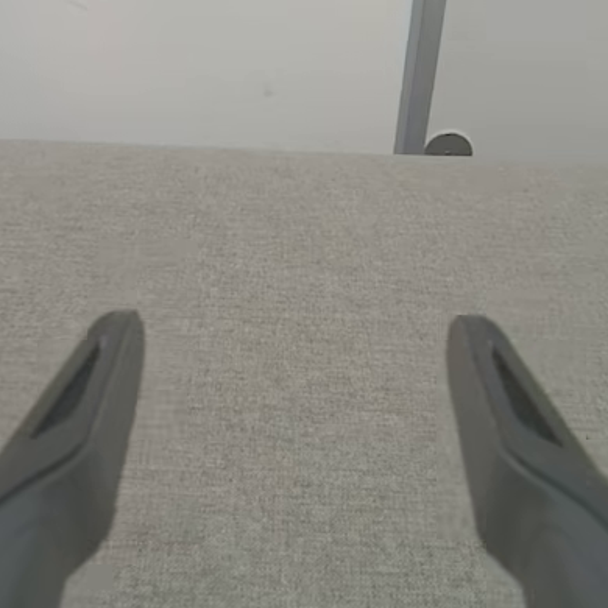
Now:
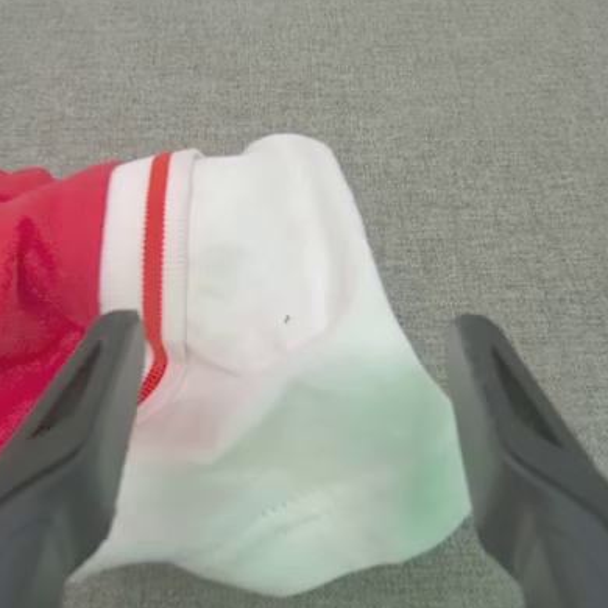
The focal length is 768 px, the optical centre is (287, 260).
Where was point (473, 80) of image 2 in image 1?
[557, 288]
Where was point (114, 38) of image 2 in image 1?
[244, 233]
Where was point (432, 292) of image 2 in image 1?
hidden
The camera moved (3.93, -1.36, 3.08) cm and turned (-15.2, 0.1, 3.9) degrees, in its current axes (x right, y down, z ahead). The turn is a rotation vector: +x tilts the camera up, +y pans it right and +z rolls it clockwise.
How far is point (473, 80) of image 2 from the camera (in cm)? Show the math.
Match in image 1: (557, 288)
Lens distortion: small
Without the rotation = (557, 288) rotated by (15.2, -0.1, -3.9) degrees = (558, 62)
Parallax in x = 558 − 473 = 85 px
Pixels from centre = 558 − 287 = 271 px
Depth = (focal length × move right − pixels from centre × move ahead) ÷ parallax = (768 × 3.93 − 271 × 3.08) ÷ 85 = (3018.24 − 834.68) ÷ 85 = 2183.56 ÷ 85 = 25.7 cm
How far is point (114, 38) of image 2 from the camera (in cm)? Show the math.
Match in image 1: (244, 233)
Lens distortion: small
Without the rotation = (244, 233) rotated by (15.2, -0.1, -3.9) degrees = (232, 25)
Parallax in x = 232 − 114 = 118 px
Pixels from centre = 232 − 287 = -55 px
Depth = (focal length × move right − pixels from centre × move ahead) ÷ parallax = (768 × 3.93 − (-55) × 3.08) ÷ 118 = (3018.24 − (-169.4)) ÷ 118 = 3187.64 ÷ 118 = 27.0 cm
